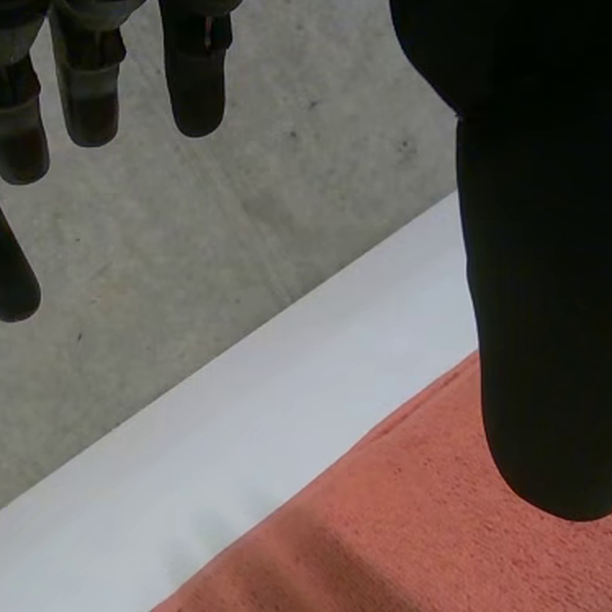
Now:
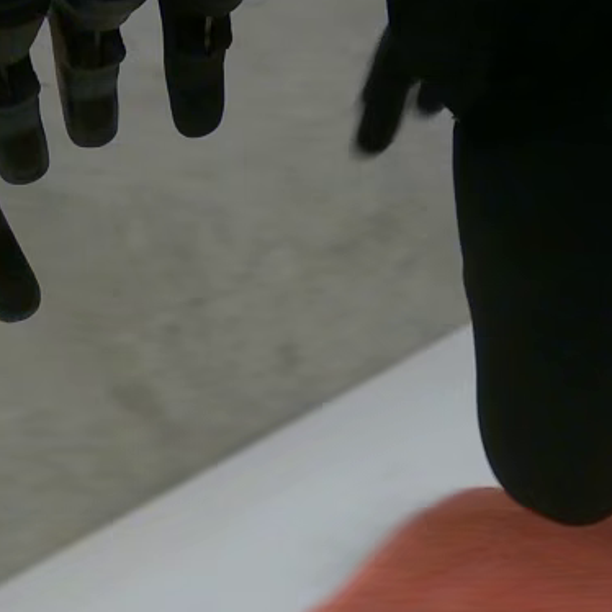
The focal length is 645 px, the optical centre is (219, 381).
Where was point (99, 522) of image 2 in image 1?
[247, 328]
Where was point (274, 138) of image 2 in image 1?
out of view
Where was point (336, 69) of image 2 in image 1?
out of view
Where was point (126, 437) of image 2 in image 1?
[262, 246]
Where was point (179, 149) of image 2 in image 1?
out of view
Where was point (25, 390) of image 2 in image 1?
[165, 210]
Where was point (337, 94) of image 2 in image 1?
out of view
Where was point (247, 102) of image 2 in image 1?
out of view
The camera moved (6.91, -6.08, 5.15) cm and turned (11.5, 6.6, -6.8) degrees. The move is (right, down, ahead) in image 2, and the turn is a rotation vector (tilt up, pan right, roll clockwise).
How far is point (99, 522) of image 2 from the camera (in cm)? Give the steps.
Same point in image 1: (247, 328)
Lens distortion: small
With the camera's turn undone = (247, 328) rotated by (-11.5, -6.6, 6.8) degrees = (171, 457)
Parallax in x = 171 - 99 = 72 px
Pixels from centre = 171 - 219 = -48 px
Depth = (focal length * move right - pixels from centre * move ahead) / parallax = (645 * 6.91 - (-48) * 5.15) / 72 = (4456.95 - (-247.2)) / 72 = 4704.15 / 72 = 65.3 cm
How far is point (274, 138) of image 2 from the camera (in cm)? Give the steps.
Same point in image 1: out of view, so can't triangulate
Depth by eye: about 72.5 cm
